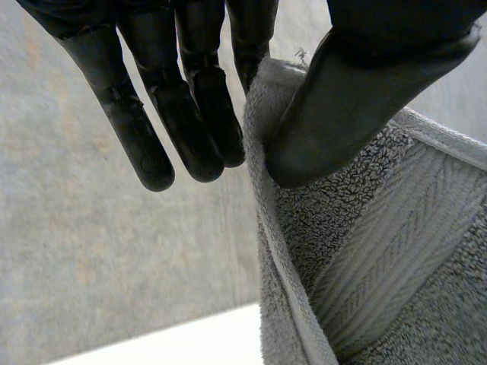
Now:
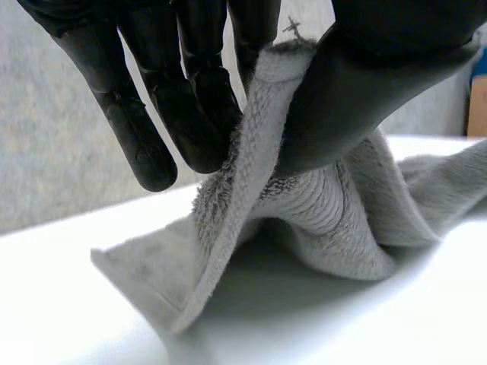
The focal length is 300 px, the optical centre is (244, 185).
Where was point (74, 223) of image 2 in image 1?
[121, 352]
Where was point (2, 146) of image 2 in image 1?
[74, 279]
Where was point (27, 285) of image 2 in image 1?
out of view
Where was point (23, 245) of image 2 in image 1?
out of view
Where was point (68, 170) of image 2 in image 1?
[122, 299]
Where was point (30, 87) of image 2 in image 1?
[103, 231]
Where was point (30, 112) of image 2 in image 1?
[99, 250]
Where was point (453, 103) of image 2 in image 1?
out of view
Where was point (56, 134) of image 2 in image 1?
[117, 268]
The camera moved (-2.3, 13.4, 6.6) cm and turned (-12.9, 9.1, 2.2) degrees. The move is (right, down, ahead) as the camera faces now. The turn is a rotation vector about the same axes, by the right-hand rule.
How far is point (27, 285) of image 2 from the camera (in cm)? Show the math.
Match in image 1: out of view, so can't triangulate
Depth by eye ≈ 33.1 cm
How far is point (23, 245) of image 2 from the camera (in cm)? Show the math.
Match in image 1: out of view, so can't triangulate
Depth by eye ≈ 44.0 cm
